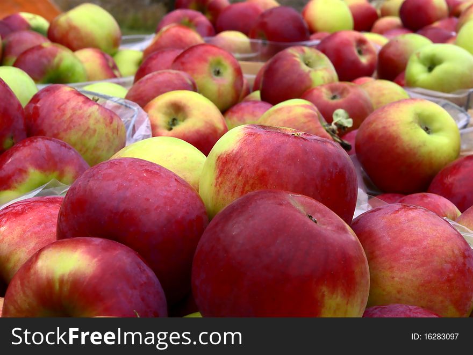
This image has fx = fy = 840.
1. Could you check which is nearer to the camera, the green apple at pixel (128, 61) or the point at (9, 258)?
Looks like the point at (9, 258).
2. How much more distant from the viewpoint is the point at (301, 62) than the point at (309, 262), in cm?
64.9 cm, approximately.
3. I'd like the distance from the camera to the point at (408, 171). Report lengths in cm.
Approximately 114.1 cm.
